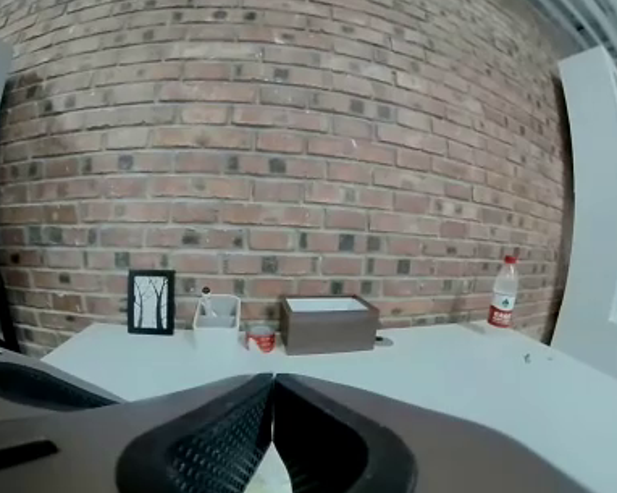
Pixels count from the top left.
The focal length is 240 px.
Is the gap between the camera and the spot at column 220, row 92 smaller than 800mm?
Yes.

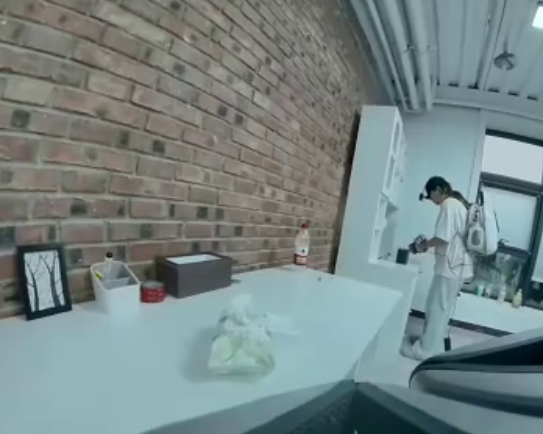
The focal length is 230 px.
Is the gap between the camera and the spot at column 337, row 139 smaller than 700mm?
No.

